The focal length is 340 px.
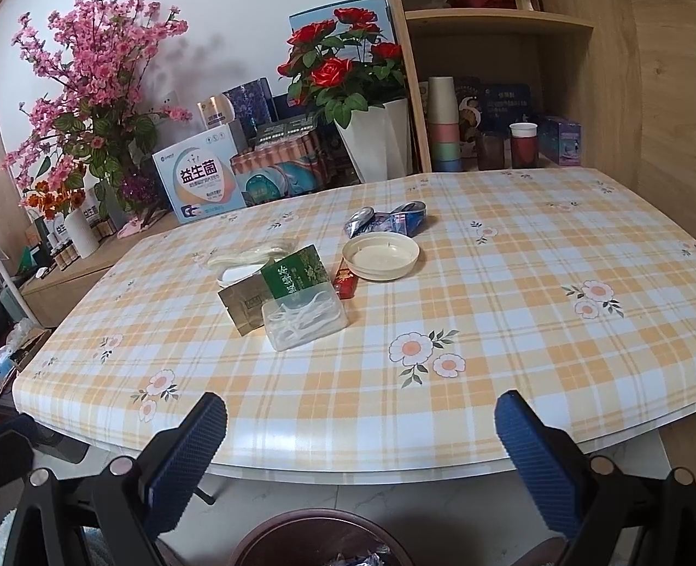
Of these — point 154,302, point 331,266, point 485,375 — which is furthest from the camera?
point 154,302

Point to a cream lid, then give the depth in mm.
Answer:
(381, 258), 414 mm

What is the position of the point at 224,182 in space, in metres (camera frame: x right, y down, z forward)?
(-0.330, -0.269, 0.831)

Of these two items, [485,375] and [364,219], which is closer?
[485,375]

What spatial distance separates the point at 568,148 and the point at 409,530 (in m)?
0.940

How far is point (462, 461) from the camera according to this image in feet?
0.661

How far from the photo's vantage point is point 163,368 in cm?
33.7

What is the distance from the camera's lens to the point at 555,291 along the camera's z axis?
300mm

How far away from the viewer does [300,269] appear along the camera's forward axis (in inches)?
14.10

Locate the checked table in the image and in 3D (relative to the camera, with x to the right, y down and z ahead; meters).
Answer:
(471, 368), at (0.100, 0.068, 0.253)

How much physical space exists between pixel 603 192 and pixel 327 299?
1.780 feet

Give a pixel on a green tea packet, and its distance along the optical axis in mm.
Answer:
(296,272), 357 mm

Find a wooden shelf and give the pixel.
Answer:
[498, 23]

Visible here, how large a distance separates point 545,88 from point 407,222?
0.760 m

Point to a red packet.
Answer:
(344, 284)

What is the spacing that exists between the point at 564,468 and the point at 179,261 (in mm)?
654

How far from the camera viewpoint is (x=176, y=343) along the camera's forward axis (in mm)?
370

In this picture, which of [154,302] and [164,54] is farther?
[164,54]

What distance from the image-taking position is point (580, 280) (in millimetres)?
303

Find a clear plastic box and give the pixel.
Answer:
[304,321]

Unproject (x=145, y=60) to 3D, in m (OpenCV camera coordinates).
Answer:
(-0.717, -0.792, 0.829)

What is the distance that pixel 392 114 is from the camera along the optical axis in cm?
63.5

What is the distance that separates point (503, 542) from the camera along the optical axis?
0.449 m
